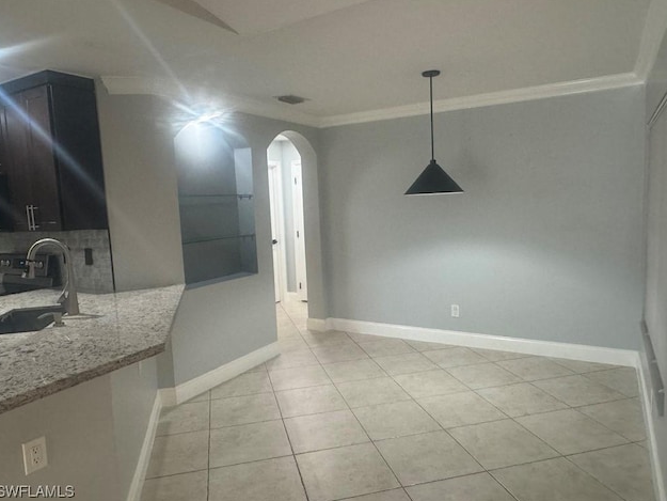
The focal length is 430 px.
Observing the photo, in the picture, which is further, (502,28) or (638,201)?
(638,201)

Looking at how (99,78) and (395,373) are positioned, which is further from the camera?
(395,373)

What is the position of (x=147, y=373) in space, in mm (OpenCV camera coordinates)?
(-1251, 827, 2889)

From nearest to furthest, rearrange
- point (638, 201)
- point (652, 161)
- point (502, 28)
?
point (502, 28) → point (652, 161) → point (638, 201)

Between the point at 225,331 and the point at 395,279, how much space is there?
1898mm

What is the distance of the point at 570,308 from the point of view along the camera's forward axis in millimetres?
3855

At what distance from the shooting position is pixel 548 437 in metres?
2.71

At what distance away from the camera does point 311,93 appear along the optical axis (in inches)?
143

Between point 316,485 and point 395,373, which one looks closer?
point 316,485

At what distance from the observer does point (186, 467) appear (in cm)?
255

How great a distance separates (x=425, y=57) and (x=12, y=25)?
90.3 inches

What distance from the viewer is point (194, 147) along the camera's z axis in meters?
3.81

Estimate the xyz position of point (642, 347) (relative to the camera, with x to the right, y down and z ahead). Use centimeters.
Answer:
(232, 73, 321)

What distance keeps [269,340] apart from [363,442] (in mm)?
1764

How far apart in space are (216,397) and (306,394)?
726 mm

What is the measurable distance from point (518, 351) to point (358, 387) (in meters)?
1.68

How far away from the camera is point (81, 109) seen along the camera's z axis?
9.66 ft

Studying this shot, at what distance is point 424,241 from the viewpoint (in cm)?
446

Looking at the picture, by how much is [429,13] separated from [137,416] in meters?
2.65

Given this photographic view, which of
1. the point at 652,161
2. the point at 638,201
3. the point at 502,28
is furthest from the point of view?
the point at 638,201

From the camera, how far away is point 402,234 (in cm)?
457

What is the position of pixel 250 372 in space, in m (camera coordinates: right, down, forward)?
(-0.77, 1.12, 3.95)

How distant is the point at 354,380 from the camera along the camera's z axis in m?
3.69
